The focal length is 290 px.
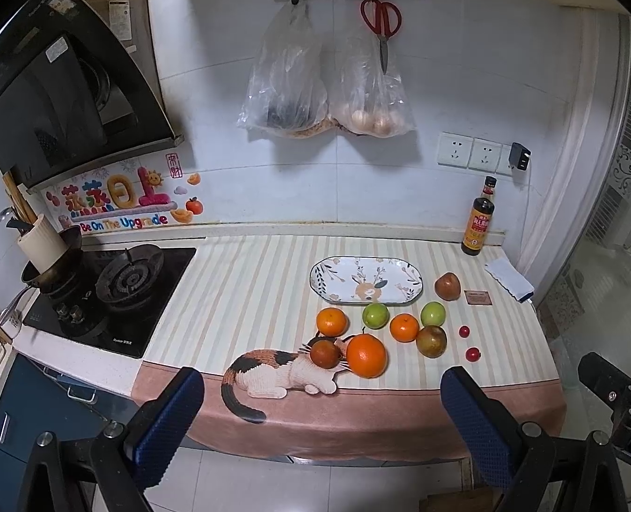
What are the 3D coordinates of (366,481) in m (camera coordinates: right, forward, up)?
(0.204, 0.881, -0.909)

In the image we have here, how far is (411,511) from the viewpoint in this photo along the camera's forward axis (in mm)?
752

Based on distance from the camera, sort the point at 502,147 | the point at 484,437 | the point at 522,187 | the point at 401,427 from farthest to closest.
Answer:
the point at 522,187 > the point at 502,147 > the point at 401,427 > the point at 484,437

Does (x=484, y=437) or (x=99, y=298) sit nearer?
(x=484, y=437)

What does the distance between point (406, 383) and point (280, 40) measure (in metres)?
0.707

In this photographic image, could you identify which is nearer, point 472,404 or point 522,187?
point 472,404

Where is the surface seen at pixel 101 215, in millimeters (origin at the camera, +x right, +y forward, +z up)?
(-813, 866, 176)

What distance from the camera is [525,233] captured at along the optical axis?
698 millimetres

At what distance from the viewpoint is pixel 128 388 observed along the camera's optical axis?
1.595ft

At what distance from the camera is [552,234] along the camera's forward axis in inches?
23.04

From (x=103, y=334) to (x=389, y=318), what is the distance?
2.429 ft

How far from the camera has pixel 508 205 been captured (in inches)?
27.92

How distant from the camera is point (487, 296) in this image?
63.9 cm

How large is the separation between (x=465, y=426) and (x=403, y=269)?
0.648 m

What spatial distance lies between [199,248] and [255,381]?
492 mm

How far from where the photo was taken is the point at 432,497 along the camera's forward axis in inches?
29.56

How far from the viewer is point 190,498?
31.92 inches

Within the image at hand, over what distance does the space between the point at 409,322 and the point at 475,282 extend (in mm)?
277

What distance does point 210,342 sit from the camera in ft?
1.907

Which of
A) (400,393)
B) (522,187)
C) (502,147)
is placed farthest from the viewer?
(522,187)

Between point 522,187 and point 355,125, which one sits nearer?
point 355,125

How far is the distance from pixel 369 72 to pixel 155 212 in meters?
0.771

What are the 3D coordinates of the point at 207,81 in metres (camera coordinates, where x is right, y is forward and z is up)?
(-0.263, 0.572, 0.433)
